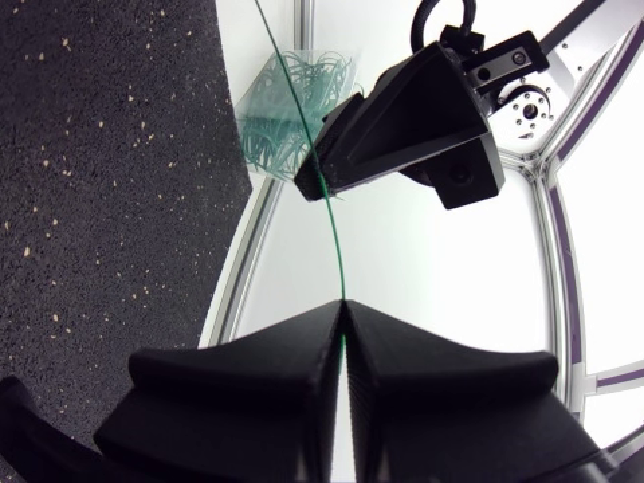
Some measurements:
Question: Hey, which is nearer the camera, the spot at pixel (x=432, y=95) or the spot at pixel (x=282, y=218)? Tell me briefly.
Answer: the spot at pixel (x=432, y=95)

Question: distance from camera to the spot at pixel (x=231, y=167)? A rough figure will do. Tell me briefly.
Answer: Looks like 462 mm.

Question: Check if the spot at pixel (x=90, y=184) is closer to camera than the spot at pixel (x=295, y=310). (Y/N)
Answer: Y

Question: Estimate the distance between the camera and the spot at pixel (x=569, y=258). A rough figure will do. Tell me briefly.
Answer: 605 mm or so.

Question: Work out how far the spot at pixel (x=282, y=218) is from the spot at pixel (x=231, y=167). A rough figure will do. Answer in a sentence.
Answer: The distance is about 261 mm.

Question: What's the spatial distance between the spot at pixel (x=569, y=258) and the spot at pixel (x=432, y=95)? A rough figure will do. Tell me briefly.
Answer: Around 776 mm, point to point.

